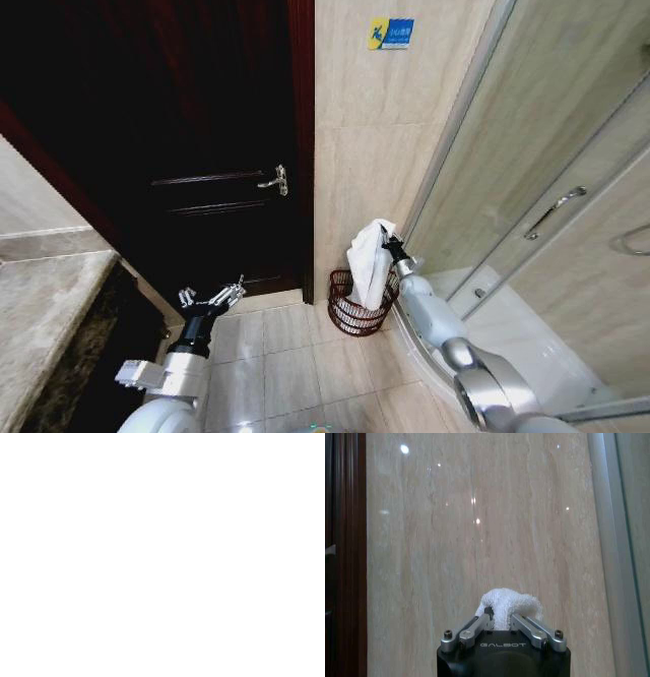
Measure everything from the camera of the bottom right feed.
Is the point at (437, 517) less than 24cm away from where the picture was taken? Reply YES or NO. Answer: NO
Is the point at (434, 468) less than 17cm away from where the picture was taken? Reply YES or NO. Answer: NO
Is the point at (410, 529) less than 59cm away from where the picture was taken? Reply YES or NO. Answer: YES
